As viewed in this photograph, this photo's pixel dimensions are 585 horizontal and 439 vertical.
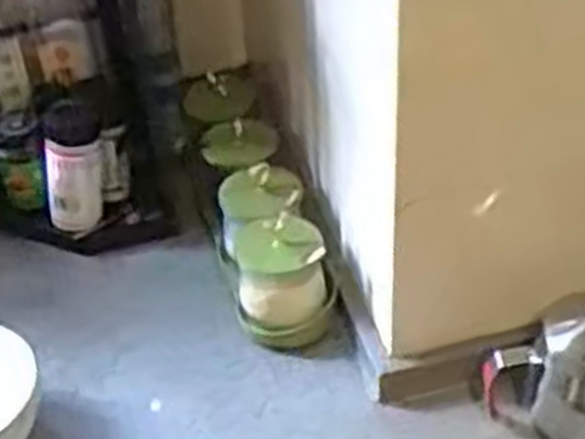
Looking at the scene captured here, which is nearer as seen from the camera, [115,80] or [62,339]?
[62,339]

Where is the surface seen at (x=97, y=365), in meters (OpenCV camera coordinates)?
(-0.183, 0.137, 0.975)

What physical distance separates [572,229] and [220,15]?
2.378 feet

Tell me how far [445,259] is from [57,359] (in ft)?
1.24

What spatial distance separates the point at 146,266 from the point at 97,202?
8.2 centimetres

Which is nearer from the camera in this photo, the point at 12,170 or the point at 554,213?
the point at 554,213

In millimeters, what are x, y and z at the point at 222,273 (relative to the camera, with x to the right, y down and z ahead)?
(-69, 54, 1022)

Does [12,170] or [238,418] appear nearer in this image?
[238,418]

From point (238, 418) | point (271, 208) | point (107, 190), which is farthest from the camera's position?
point (107, 190)

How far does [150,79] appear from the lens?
113.0 centimetres

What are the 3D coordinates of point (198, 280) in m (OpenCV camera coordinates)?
(-0.094, 0.061, 1.035)

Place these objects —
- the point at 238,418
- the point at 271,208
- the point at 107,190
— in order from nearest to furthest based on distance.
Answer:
the point at 238,418 → the point at 271,208 → the point at 107,190

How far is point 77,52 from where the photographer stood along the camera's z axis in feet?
3.62

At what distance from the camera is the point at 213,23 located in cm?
151.8

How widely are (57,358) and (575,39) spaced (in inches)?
21.60

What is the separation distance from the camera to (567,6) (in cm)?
86.9

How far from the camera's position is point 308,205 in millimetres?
1005

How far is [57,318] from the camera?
102.7cm

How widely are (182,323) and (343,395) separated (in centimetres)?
17.7

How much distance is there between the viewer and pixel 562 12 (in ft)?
2.88

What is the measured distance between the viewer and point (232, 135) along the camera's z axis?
106.8cm

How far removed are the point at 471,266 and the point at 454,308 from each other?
0.04 metres

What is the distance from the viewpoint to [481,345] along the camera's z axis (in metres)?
0.92
